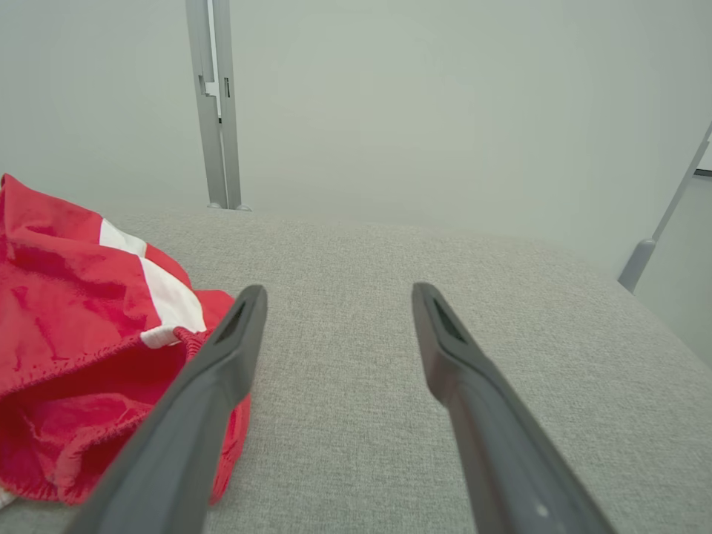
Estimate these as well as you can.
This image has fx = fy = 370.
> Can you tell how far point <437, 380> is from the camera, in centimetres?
8.6 centimetres.
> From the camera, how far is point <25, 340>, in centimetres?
19.2 centimetres.
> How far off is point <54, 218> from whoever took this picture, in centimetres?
27.2 centimetres.
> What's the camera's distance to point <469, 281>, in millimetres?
377 millimetres.
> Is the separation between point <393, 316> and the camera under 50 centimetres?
Yes.
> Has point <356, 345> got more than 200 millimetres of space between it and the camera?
Yes.
